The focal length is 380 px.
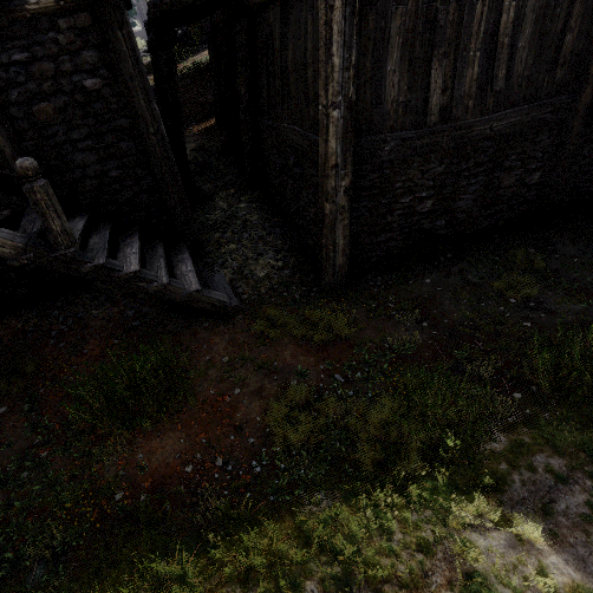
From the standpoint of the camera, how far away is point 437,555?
3.54 metres

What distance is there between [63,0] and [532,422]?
29.9 feet

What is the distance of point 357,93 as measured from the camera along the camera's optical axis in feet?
20.8

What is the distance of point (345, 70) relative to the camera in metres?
5.84

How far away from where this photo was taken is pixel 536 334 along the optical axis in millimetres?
6070

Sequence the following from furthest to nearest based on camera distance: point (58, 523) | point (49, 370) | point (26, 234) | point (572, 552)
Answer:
point (49, 370)
point (26, 234)
point (58, 523)
point (572, 552)

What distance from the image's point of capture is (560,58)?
7328 mm

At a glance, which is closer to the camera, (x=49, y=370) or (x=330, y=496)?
(x=330, y=496)

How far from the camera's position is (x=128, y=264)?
6414 millimetres

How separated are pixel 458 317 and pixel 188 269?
5.02 metres

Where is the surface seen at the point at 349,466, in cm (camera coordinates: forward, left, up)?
(453, -63, -208)

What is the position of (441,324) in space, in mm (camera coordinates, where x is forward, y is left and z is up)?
(6594, -2418, -504)

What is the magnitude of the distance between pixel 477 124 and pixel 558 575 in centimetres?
675

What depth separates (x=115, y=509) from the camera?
4.09 meters

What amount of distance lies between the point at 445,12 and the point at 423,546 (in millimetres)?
7241

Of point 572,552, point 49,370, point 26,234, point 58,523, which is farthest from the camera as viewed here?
point 49,370

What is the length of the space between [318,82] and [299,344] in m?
4.22

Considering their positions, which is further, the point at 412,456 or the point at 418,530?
the point at 412,456

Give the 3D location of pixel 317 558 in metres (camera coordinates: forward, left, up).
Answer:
(3.59, -0.20, -2.60)

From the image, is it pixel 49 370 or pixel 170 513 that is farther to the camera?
pixel 49 370

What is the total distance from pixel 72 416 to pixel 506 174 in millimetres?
9013

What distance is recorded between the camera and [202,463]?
4665mm

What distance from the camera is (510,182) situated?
8.06m
